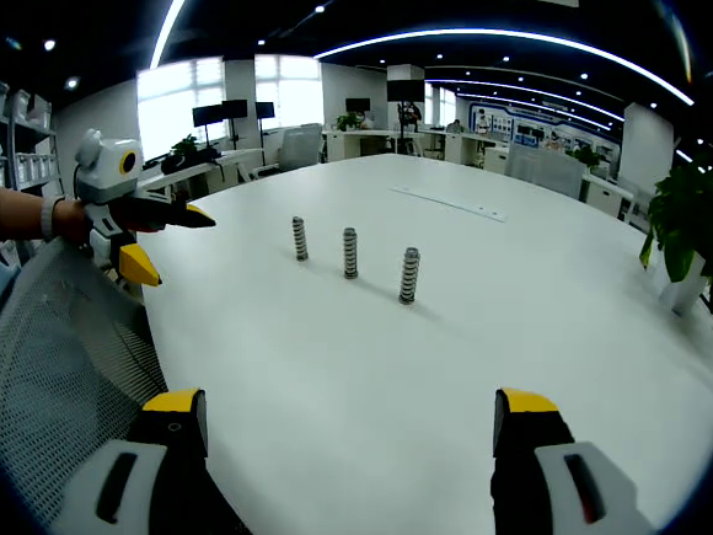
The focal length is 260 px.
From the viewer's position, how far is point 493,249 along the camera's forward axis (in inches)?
14.30

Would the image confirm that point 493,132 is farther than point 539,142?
Yes

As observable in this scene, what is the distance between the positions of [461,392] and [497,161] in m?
2.873

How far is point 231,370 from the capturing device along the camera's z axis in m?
0.190

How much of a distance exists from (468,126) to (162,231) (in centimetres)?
832.9

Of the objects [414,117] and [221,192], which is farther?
[414,117]

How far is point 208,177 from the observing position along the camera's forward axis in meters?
2.409

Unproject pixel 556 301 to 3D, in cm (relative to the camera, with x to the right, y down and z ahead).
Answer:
(25.1, 4.2, 25.0)

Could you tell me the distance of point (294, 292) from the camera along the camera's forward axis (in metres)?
0.284

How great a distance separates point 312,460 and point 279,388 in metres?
0.066

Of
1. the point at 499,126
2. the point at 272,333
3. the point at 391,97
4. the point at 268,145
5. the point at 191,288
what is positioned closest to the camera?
the point at 272,333

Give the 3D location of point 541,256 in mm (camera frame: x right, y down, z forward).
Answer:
(303, -19, 343)

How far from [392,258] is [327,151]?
425.6cm

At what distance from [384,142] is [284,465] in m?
5.011

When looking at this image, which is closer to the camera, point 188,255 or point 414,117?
point 188,255

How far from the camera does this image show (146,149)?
9.276ft

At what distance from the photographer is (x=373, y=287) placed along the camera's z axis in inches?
11.41

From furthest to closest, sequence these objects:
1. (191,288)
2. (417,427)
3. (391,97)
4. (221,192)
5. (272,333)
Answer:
(391,97), (221,192), (191,288), (272,333), (417,427)

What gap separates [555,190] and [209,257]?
143.5cm

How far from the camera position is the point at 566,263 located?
1.066 feet

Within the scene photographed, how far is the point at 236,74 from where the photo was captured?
339.6cm

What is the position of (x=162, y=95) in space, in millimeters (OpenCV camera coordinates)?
(-3210, -2908, 2639)

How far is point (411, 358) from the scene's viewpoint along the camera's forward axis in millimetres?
204
